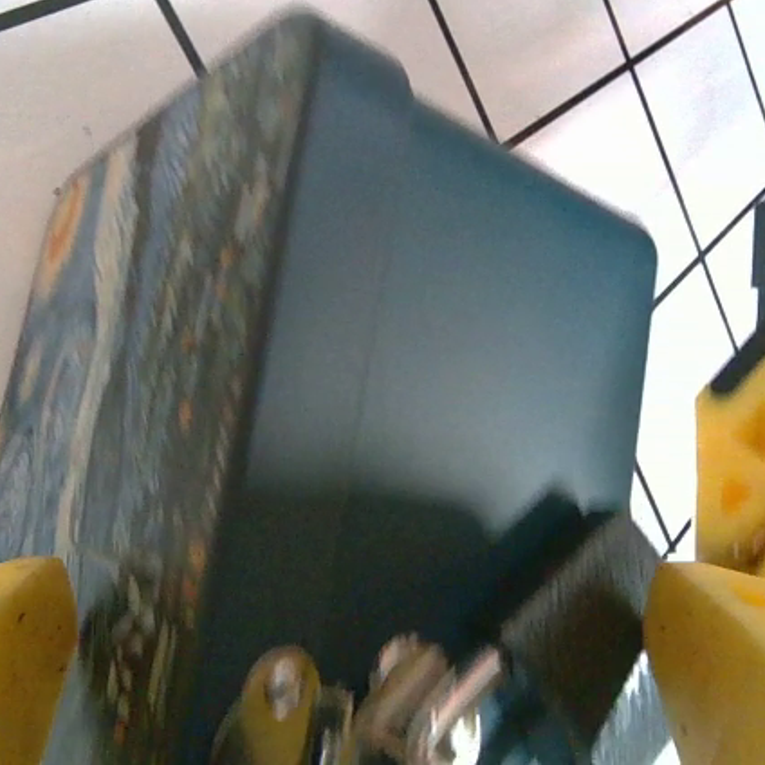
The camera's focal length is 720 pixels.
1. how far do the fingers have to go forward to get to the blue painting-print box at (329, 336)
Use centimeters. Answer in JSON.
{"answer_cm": 0.5}
